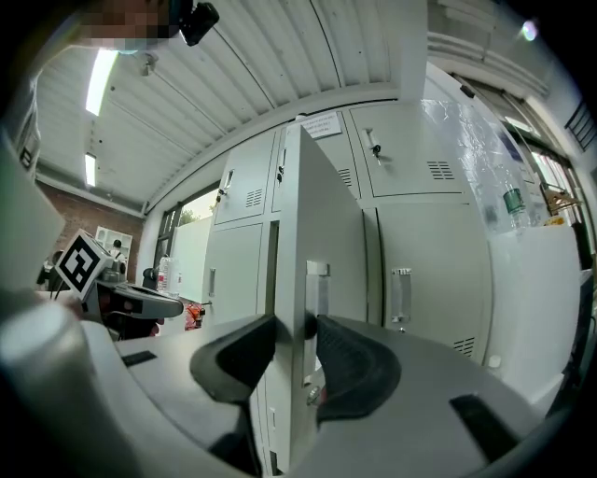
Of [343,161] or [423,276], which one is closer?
[423,276]

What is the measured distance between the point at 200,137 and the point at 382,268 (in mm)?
2254

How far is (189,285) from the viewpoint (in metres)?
1.662

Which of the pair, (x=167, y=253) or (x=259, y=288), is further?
(x=167, y=253)

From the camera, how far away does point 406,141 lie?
0.300 m

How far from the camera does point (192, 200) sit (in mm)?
2091

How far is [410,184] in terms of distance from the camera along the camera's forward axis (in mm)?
278

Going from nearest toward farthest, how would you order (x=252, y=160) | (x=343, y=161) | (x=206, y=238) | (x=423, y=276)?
(x=423, y=276) → (x=343, y=161) → (x=252, y=160) → (x=206, y=238)

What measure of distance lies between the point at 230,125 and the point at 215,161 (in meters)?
0.493

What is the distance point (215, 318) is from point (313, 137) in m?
0.718

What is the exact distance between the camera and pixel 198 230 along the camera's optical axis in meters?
1.786

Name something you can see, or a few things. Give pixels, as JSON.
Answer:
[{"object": "door", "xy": [326, 234]}]

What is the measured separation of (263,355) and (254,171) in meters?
0.567

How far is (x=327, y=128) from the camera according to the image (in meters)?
0.412

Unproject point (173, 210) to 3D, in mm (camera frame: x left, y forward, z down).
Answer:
(2688, 2395, -675)

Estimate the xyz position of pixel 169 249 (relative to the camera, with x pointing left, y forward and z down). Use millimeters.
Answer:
(2395, 2071, 143)

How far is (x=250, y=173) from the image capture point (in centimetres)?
50.6

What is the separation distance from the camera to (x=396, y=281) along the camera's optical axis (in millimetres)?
250
